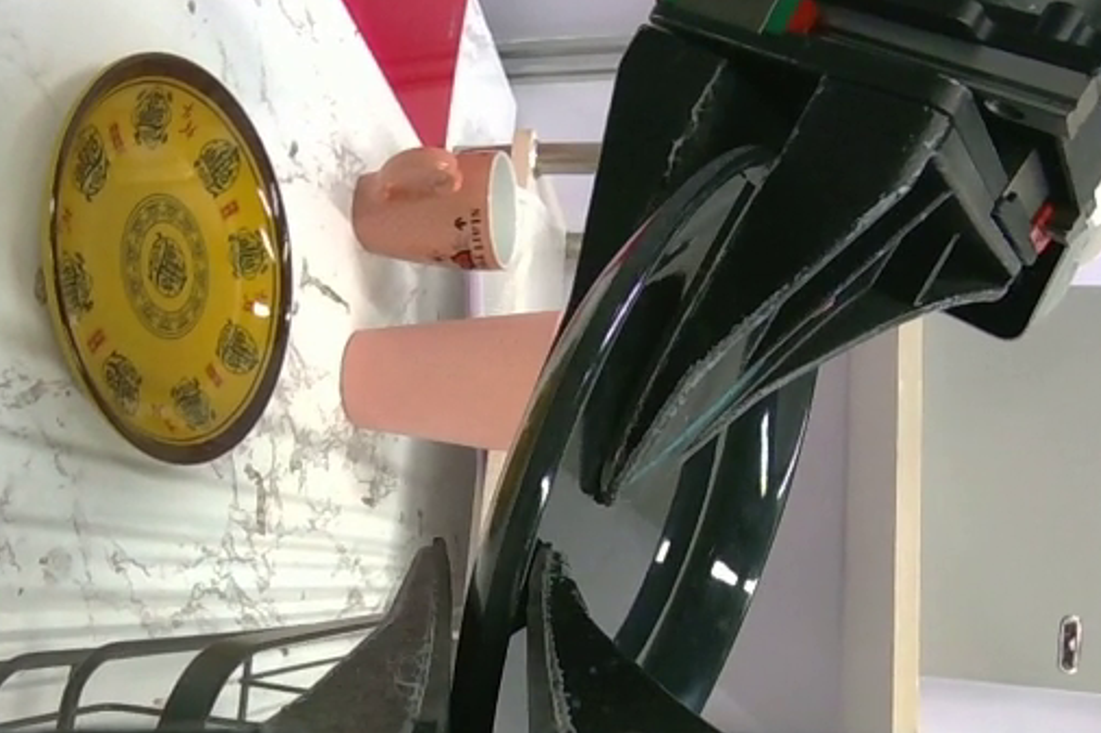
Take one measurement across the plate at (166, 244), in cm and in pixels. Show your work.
True size ≈ 14.8 cm
Opposite edges: (167, 55), (167, 462)
Size in pixels = 462 - 55 = 407 px
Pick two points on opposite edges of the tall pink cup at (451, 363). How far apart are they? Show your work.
True size ≈ 7.0 cm
Opposite edges: (451, 320), (451, 442)
Size in pixels = 442 - 320 = 122 px
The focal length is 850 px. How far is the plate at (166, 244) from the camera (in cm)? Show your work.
Distance from the camera = focal length * true size / size in pixels = 850 * 14.8 / 407 = 30.9 cm
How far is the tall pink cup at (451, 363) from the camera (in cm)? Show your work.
Distance from the camera = focal length * true size / size in pixels = 850 * 7.0 / 122 = 48.8 cm
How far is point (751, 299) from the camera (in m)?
0.14
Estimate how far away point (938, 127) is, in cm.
12.8
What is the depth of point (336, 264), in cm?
48.3
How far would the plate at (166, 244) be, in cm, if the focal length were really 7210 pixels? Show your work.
Distance from the camera = focal length * true size / size in pixels = 7210 * 14.8 / 407 = 262.2 cm
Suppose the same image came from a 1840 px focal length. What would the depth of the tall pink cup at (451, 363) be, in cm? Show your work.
Distance from the camera = focal length * true size / size in pixels = 1840 * 7.0 / 122 = 105.6 cm
